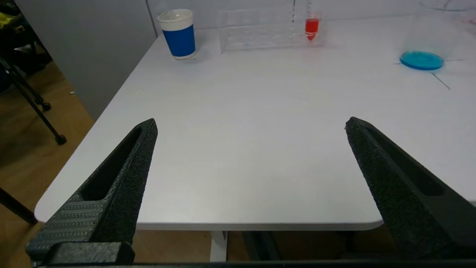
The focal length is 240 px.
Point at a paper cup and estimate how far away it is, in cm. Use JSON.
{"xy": [176, 19], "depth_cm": 49.7}
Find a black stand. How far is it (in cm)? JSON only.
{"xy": [17, 209], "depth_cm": 110.9}
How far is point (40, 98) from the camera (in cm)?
196.6
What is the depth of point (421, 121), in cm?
34.5
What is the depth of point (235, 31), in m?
0.58
